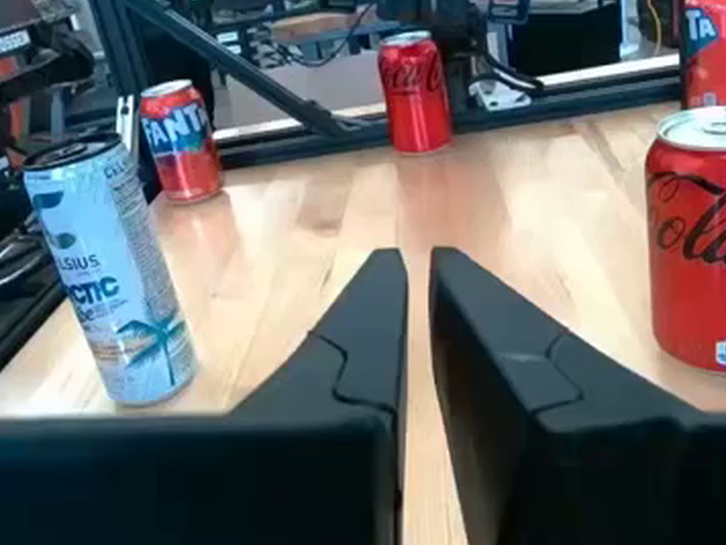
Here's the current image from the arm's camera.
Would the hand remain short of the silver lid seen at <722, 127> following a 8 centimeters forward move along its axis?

Yes

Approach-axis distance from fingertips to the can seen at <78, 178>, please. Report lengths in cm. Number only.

22.2

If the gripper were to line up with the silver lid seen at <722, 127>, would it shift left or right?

right

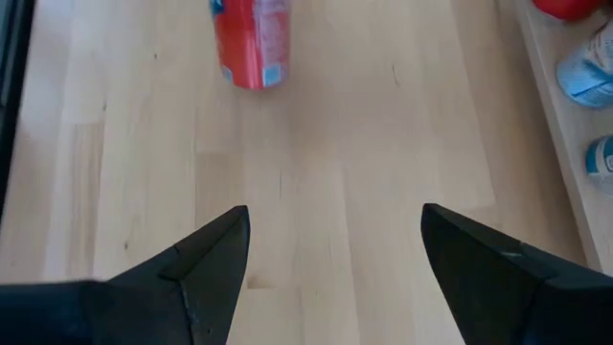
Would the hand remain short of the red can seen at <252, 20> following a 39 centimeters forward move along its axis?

No

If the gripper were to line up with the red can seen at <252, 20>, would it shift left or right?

left

